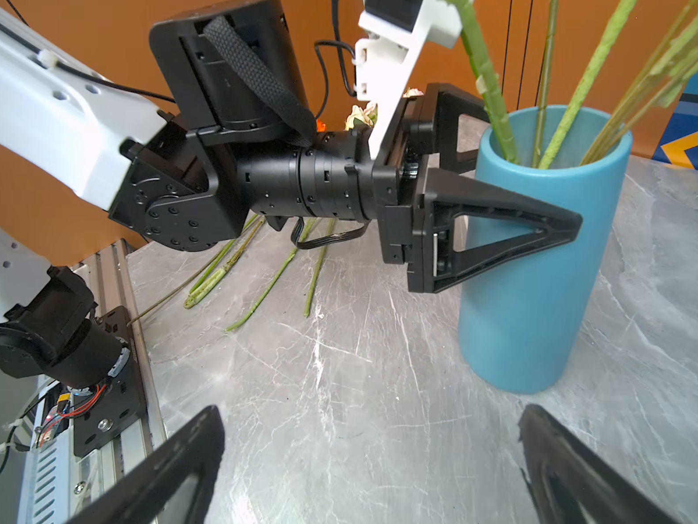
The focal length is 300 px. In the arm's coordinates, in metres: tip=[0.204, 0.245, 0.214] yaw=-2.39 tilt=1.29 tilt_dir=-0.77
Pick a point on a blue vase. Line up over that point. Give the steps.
Blue vase: pixel (536, 291)
Going straight down, the gripper lands at: (420, 519)
Gap right in the picture ≈ 0.094 m
Gap up in the picture ≈ 0.083 m
Picture right, in the arm's axes = (cos(yaw), sin(yaw)) = (cos(-2.39), sin(-2.39)) = (-0.731, -0.683)
Picture up, in the arm's axes = (-sin(yaw), cos(yaw)) = (0.683, -0.731)
Move = gap right × picture right + gap up × picture up = 0.094 × (-0.731, -0.683) + 0.083 × (0.683, -0.731) = (-0.012, -0.125) m
New position = tip + move = (0.204, 0.245) + (-0.012, -0.125) = (0.192, 0.120) m
Length of the move = √((-0.012)² + (-0.125)²) = 0.126 m
Lined up already (within 0.02 m)? 0.126 ≥ 0.02, so no
